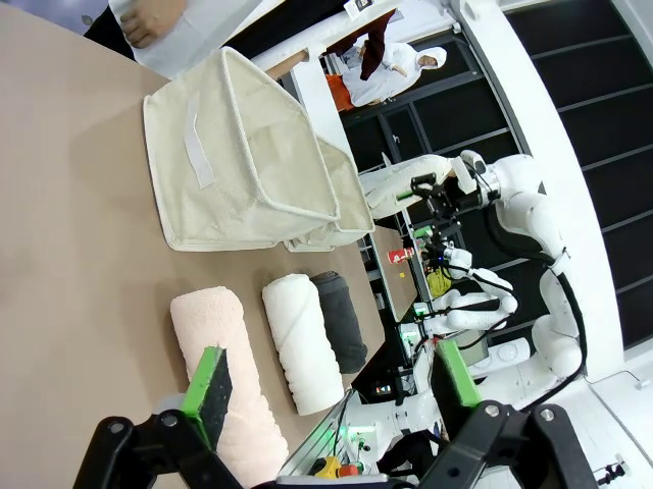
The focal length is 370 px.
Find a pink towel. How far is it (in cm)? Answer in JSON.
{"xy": [207, 316], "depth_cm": 34.7}
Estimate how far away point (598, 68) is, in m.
3.091
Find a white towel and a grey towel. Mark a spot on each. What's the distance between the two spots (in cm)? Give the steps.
White towel: at (291, 297), depth ≈ 53.7 cm
Grey towel: at (341, 321), depth ≈ 69.7 cm
Gap in the image plane ≈ 10.3 cm
Depth gap = 69.7 - 53.7 = 16.0 cm
Straight-line distance = √(gap in the image plane² + depth gap²) = √(10.3² + 16.0²) = 19.0 cm
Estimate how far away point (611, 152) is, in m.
3.185
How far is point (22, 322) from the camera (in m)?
0.209
